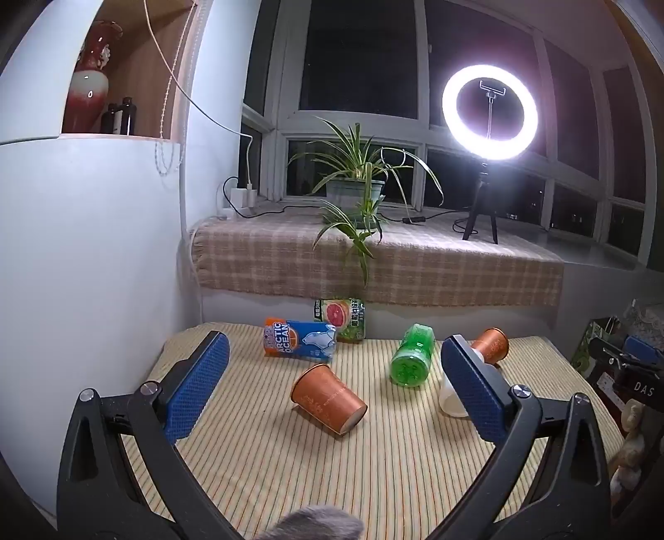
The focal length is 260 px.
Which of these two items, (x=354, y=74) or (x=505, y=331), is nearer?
(x=505, y=331)

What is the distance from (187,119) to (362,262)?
47.7 cm

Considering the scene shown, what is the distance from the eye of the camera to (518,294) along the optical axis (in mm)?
498

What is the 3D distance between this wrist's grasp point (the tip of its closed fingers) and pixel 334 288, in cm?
38.4

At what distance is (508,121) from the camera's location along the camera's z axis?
1.487 ft

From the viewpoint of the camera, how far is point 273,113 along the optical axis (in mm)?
1038

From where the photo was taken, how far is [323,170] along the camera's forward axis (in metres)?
1.213

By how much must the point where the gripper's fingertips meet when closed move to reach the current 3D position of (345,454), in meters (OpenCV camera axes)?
(0.015, 0.199, 0.116)

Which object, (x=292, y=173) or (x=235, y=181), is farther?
(x=292, y=173)

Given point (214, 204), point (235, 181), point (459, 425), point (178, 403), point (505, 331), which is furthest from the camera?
point (235, 181)

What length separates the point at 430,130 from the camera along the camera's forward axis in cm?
106.8

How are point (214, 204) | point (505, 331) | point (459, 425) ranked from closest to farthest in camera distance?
point (459, 425) → point (505, 331) → point (214, 204)

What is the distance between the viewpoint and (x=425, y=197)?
3.868 ft

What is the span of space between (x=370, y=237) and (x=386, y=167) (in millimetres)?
200

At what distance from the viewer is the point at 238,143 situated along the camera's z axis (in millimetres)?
706

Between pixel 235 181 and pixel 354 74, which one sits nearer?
pixel 235 181

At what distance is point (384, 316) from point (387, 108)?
103.0 centimetres

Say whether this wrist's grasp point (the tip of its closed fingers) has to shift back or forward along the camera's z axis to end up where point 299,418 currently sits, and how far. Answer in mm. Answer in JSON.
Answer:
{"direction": "forward", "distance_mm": 171}

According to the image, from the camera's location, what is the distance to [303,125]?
1.085 m

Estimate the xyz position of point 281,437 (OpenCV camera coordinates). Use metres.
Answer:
(-0.065, 0.222, 0.265)

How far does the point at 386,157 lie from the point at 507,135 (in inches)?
29.26

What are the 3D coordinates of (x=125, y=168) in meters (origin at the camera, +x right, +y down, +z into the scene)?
(-0.339, -0.154, 0.293)

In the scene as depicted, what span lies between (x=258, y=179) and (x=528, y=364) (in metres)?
1.220

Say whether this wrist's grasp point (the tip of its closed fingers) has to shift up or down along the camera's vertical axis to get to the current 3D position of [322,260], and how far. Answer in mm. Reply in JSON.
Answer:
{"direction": "up", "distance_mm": 39}

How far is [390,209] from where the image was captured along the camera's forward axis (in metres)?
1.096

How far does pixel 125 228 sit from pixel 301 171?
3.262 feet

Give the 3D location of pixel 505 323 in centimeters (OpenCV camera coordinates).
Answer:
(43.3, 15.4, 52.4)
